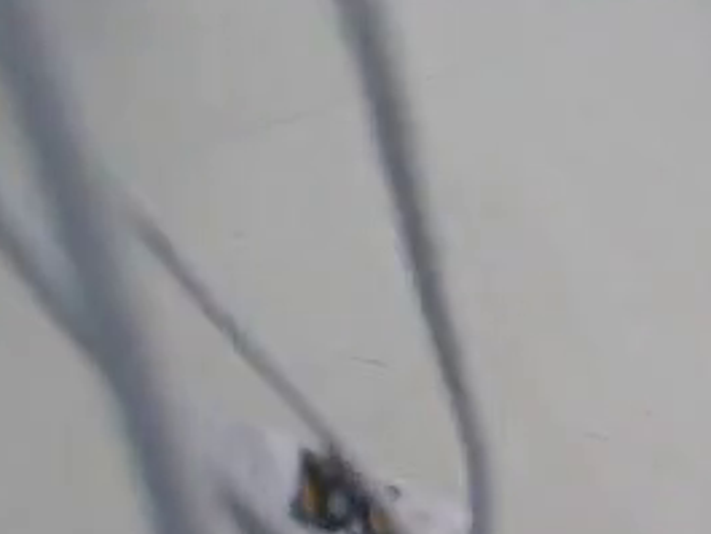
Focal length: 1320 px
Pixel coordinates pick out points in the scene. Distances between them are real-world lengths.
Report the point-to-point distance between the spot at (x=545, y=478) and the spot at (x=328, y=344). 142 mm
Report the point-to-point distance between the spot at (x=492, y=183) and the spot at (x=215, y=189). 161 mm
Report the point-to-point distance between the spot at (x=382, y=446) and the spot at (x=484, y=111). 279 mm
Checking: how far is the spot at (x=215, y=189) from my camera right now? 735 mm
Order the spot at (x=545, y=478) and the spot at (x=323, y=95) by distance to the camera: which is closest? The spot at (x=545, y=478)
For this image, determine the depth of the spot at (x=484, y=111). 735 mm
Is the spot at (x=492, y=183) more distant from the camera than 300 mm? Yep
Say the depth of the spot at (x=382, y=446). 512 mm
